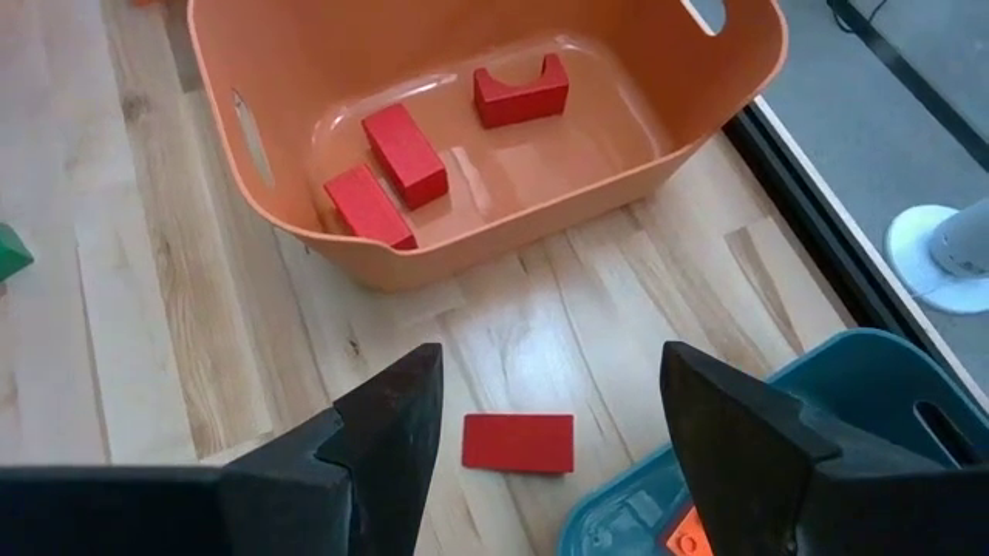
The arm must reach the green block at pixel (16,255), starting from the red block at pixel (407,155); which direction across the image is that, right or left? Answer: left
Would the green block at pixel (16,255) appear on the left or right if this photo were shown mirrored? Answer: right
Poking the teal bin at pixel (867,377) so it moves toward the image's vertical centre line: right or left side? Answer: right
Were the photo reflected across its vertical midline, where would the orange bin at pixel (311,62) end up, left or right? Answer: right
